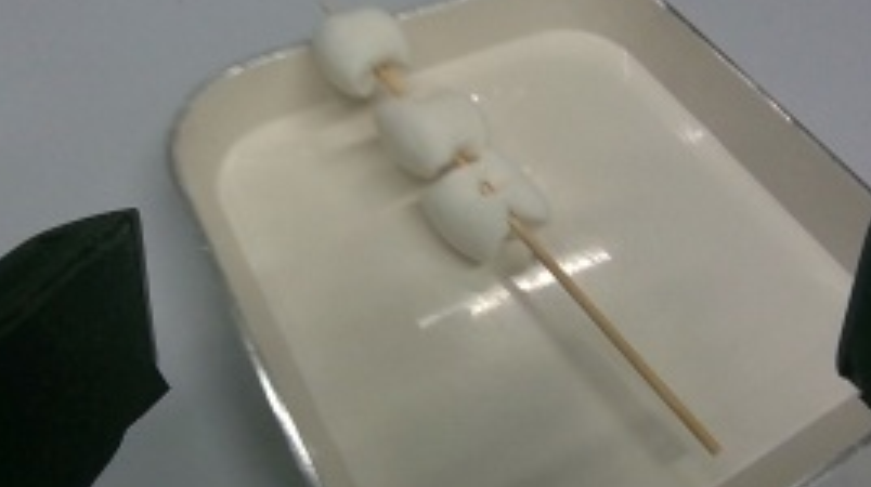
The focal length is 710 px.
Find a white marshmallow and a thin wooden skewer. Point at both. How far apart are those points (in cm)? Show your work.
White marshmallow: at (359, 40), depth ≈ 18.3 cm
Thin wooden skewer: at (388, 73), depth ≈ 18.7 cm
Difference across the image ≈ 1.1 cm
Depth difference = 18.7 − 18.3 = 0.4 cm
Straight-line distance = √(difference across the image² + depth difference²) = √(1.1² + 0.4²) = 1.2 cm
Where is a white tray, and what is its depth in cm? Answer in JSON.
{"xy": [518, 482], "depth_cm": 14.5}
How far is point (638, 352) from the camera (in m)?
0.164
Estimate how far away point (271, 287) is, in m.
0.167
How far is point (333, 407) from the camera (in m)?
0.151
